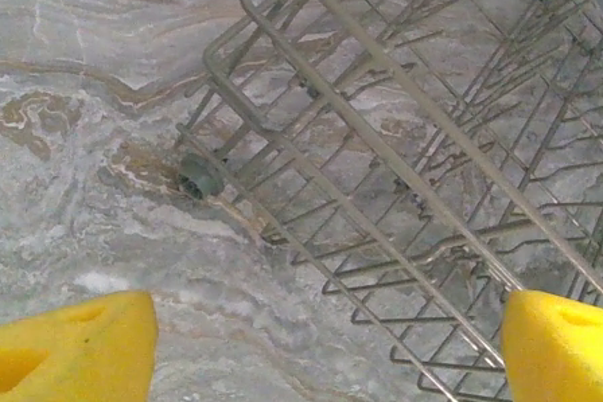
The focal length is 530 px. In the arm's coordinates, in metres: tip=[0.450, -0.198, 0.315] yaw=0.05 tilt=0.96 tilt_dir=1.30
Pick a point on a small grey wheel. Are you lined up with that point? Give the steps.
Small grey wheel: pixel (197, 174)
Spot straight below the gripper: (142, 355)
Offset right in the image ≈ 0.017 m
Offset up in the image ≈ 0.113 m
Image right, in the arm's axes = (cos(yaw), sin(yaw)) = (cos(0.05), sin(0.05)) = (0.999, 0.050)
Image up, in the arm's axes = (-sin(yaw), cos(yaw)) = (-0.050, 0.999)
Move = offset right × image right + offset up × image up = 0.017 × (0.999, 0.050) + 0.113 × (-0.050, 0.999) = (0.011, 0.114) m
Target = tip + move = (0.450, -0.198) + (0.011, 0.114) = (0.461, -0.084) m
Distance to move = √(0.011² + 0.114²) = 0.115 m
Lined up (within 0.02 m)? 0.115 ≥ 0.02, so no
